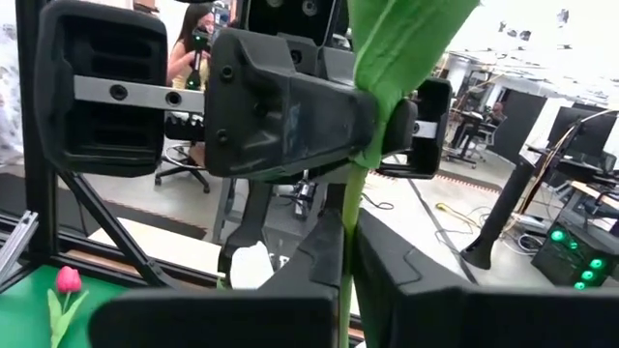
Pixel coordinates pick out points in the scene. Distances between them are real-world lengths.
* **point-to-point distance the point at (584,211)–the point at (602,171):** 0.53 meters.
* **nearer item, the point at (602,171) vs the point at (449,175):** The point at (602,171).
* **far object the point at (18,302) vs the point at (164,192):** The point at (164,192).
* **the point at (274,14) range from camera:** 0.16 meters.
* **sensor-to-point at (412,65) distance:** 0.08 meters.
